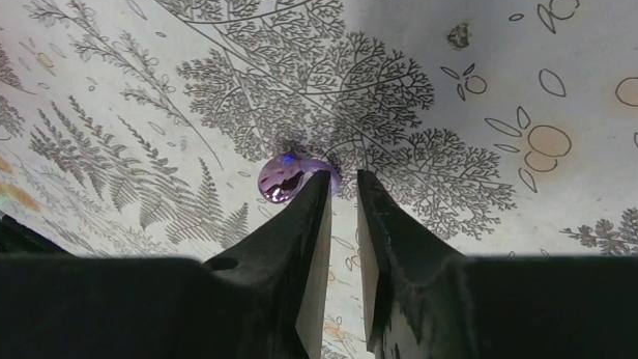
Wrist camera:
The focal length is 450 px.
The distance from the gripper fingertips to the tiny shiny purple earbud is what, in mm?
~21 millimetres.

